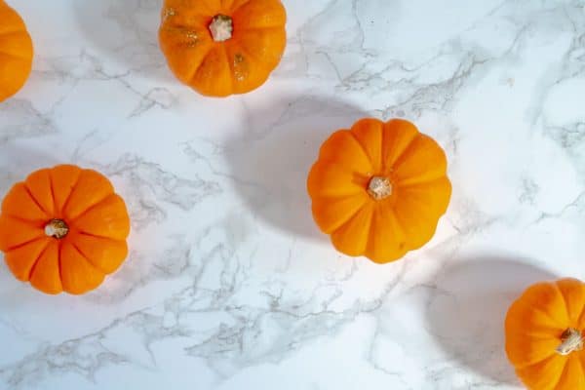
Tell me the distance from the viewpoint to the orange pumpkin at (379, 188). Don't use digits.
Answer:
Fifty-four centimetres
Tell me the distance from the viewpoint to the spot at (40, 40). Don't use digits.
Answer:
Sixty centimetres
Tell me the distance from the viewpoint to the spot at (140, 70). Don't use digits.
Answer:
Sixty centimetres
